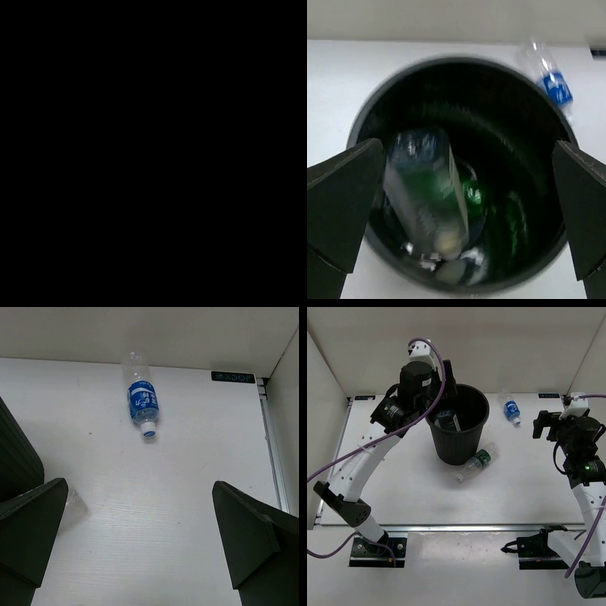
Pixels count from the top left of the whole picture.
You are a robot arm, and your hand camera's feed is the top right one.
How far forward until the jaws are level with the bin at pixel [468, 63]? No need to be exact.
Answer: The remaining forward travel before the fingers are even with the bin at pixel [468, 63] is 202 millimeters.
